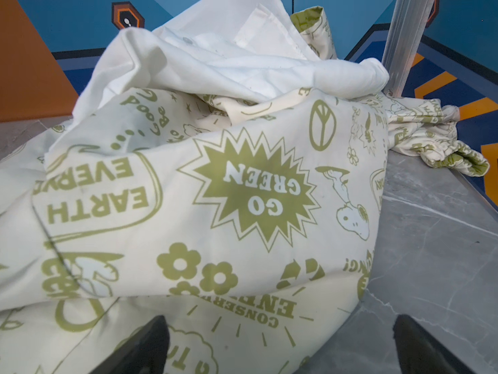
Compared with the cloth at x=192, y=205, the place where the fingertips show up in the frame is lower.
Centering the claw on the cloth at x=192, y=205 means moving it 0.039 meters left and 0.037 meters up.
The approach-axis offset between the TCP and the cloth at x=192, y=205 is 0.031 meters.
